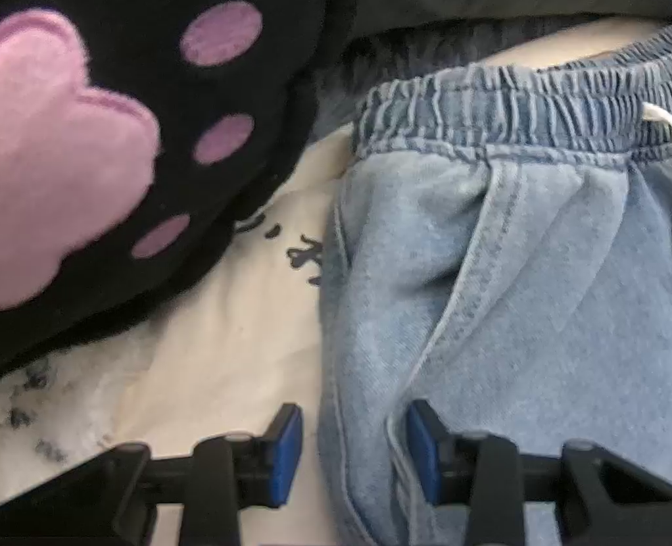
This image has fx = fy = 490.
[INFO] the point at column 58, row 227 distance from lens: 4.0 inches
[INFO] the point at column 87, row 428 distance from lens: 7.3 inches
[INFO] the point at column 181, row 62 distance from lens: 4.1 inches
